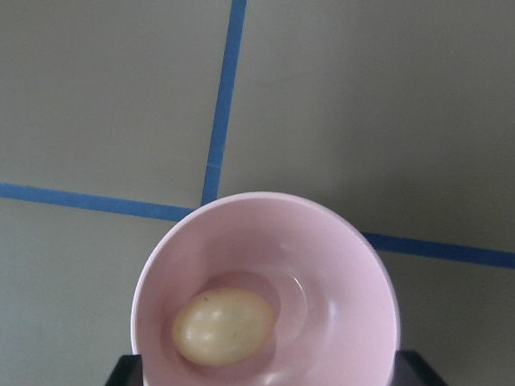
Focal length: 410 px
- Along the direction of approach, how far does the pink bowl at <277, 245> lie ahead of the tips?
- Around 9.5 centimeters.
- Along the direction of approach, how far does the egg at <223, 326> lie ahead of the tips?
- Around 7.0 centimeters.
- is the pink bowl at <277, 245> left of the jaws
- Nope.
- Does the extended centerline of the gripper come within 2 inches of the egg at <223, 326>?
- Yep.
